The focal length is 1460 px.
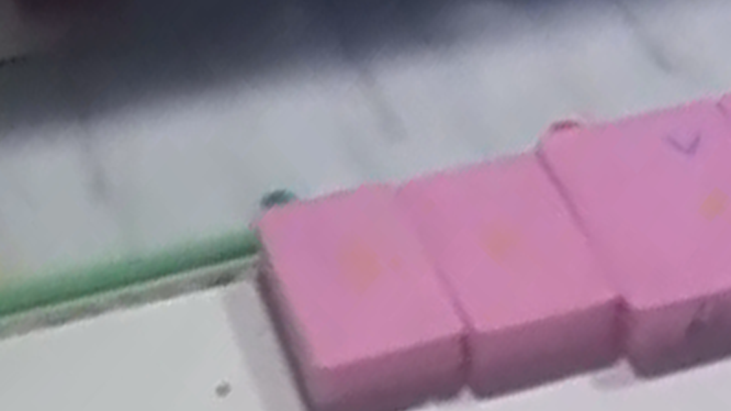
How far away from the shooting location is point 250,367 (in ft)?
1.359

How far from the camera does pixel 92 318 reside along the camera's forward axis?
436mm

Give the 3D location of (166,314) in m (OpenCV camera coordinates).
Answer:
(-0.060, 0.033, 0.436)

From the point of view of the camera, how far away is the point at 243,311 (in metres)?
0.431

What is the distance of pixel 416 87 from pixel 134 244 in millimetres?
110

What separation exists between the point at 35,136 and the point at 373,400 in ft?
0.533

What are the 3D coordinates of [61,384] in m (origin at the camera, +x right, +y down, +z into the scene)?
(-0.087, 0.051, 0.416)

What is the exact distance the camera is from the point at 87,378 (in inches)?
16.43

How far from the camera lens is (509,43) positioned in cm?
50.8

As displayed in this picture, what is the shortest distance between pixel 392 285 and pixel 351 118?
8.7 cm

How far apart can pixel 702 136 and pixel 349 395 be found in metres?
0.137

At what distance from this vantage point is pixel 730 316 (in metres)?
0.405

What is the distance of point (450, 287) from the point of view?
410mm

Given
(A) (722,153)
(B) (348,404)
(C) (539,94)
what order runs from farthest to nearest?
(C) (539,94) → (A) (722,153) → (B) (348,404)

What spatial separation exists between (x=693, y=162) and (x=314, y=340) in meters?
0.128

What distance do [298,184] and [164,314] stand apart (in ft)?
0.201

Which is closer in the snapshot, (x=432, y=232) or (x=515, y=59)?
(x=432, y=232)

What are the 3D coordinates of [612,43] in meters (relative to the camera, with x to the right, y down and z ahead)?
(0.084, -0.055, 0.502)

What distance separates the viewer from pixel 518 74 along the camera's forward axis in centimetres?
49.4

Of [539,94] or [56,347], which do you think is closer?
[56,347]

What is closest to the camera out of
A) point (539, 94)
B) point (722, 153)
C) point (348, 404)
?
point (348, 404)

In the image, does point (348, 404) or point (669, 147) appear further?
point (669, 147)

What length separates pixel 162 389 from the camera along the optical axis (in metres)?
0.413
